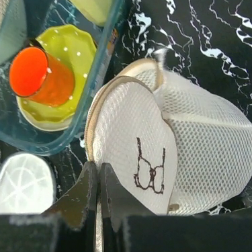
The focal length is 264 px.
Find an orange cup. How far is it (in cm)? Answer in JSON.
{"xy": [35, 74], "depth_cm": 42.7}
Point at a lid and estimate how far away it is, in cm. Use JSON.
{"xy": [136, 145], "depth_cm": 18.2}
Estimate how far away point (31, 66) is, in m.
0.435
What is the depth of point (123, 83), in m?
0.175
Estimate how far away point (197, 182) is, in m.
0.258
